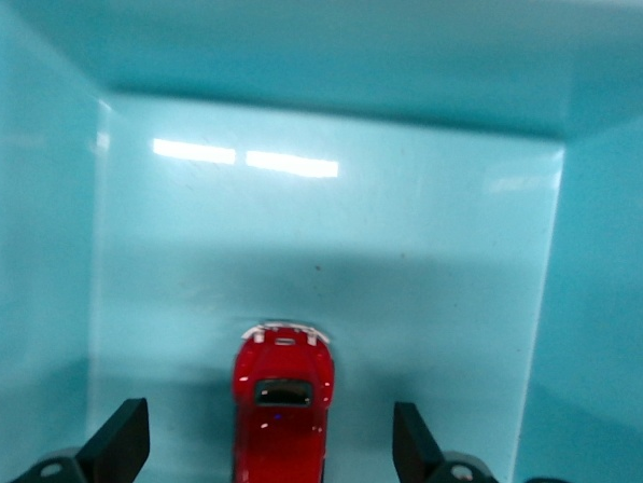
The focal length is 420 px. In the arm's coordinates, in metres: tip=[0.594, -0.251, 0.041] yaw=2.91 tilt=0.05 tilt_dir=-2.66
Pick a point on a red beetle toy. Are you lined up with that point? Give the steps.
Red beetle toy: at (280, 432)
Spot straight below the gripper: (274, 406)
Gap right in the picture ≈ 0.002 m
Gap up in the picture ≈ -0.013 m
Picture right, in the arm's axes = (cos(yaw), sin(yaw)) = (cos(2.91), sin(2.91)) = (-0.973, 0.230)
Picture up, in the arm's axes = (-sin(yaw), cos(yaw)) = (-0.230, -0.973)
Move = gap right × picture right + gap up × picture up = 0.002 × (-0.973, 0.230) + (-0.013) × (-0.230, -0.973) = (0.001, 0.013) m
New position = tip + move = (0.594, -0.251) + (0.001, 0.013) = (0.595, -0.238) m
Length of the move = √(0.001² + 0.013²) = 0.013 m
Lined up (within 0.02 m)? 0.013 < 0.02, so yes
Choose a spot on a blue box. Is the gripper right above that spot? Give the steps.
Blue box: at (19, 216)
Spot straight below the gripper: (274, 406)
Gap right in the picture ≈ -0.088 m
Gap up in the picture ≈ 0.078 m
Picture right, in the arm's axes = (cos(yaw), sin(yaw)) = (cos(2.91), sin(2.91)) = (-0.973, 0.230)
Picture up, in the arm's axes = (-sin(yaw), cos(yaw)) = (-0.230, -0.973)
Move = gap right × picture right + gap up × picture up = -0.088 × (-0.973, 0.230) + 0.078 × (-0.230, -0.973) = (0.068, -0.096) m
New position = tip + move = (0.594, -0.251) + (0.068, -0.096) = (0.662, -0.347) m
Length of the move = √(0.068² + (-0.096)²) = 0.118 m
Lined up (within 0.02 m)? 0.118 ≥ 0.02, so no
